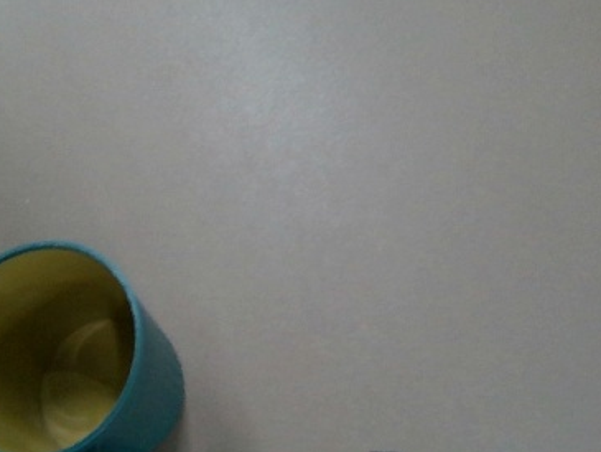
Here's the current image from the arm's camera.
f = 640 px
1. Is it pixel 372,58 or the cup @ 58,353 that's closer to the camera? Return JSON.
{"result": "cup @ 58,353"}
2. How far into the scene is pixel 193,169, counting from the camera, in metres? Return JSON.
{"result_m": 0.362}
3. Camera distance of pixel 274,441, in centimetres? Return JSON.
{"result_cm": 30.1}
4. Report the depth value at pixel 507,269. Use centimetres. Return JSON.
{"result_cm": 33.4}
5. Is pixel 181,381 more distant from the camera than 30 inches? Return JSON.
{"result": false}
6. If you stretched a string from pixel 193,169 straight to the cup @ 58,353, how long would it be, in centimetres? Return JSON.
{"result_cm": 12.6}
